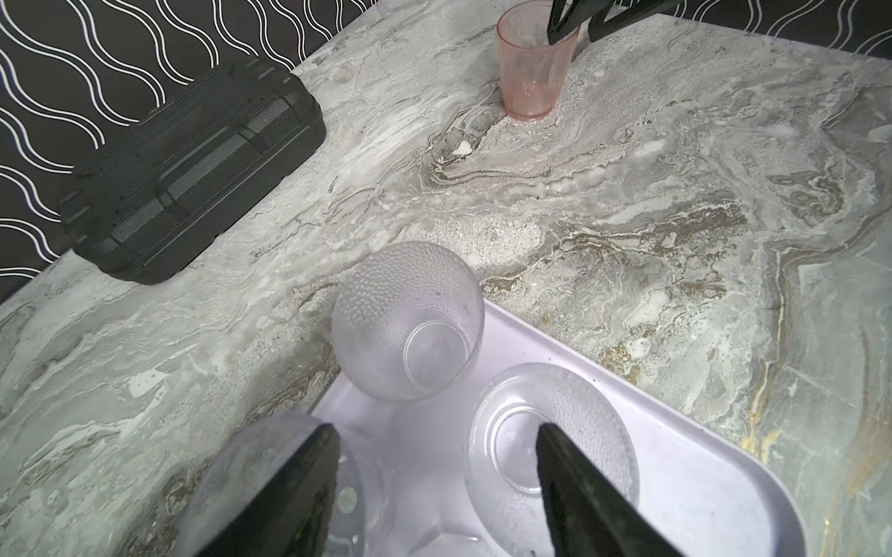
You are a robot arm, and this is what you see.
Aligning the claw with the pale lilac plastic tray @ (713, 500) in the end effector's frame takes 6.2 in to the right and 4.2 in down.
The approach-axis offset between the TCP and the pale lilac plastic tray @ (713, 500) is 1.6 in.
